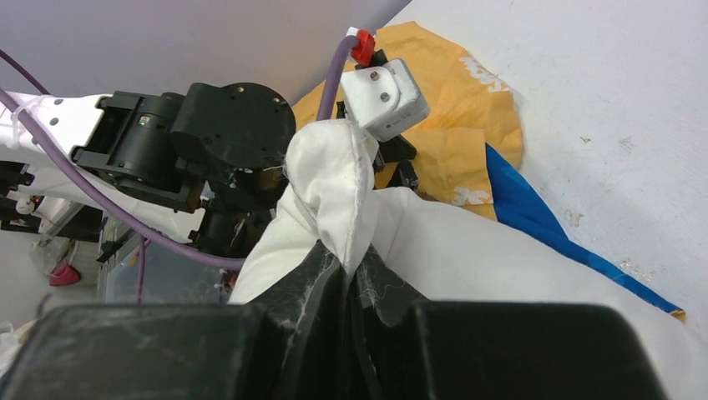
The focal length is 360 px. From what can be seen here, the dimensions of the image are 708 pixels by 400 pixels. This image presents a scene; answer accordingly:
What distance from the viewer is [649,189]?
354 mm

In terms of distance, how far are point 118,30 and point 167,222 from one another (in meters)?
0.345

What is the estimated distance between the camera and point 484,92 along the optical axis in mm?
479

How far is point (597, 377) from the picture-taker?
0.097 feet

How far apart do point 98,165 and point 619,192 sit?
46.7 centimetres

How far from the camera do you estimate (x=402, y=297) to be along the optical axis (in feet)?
0.272

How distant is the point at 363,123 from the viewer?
0.234m

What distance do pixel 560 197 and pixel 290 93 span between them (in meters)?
0.559

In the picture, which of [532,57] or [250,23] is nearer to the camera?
[532,57]

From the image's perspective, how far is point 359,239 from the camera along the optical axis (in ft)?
0.378

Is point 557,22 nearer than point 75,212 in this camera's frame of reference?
Yes

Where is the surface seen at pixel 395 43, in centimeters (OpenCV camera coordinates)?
(7.6, -27.0, 62.5)

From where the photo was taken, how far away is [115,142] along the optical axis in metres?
0.257

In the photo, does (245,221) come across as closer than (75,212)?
Yes

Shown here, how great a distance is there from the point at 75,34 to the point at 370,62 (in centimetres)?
56.6

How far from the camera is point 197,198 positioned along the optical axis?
27.9 centimetres

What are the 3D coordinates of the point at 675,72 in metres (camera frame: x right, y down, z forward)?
(0.347, -0.136, 0.383)
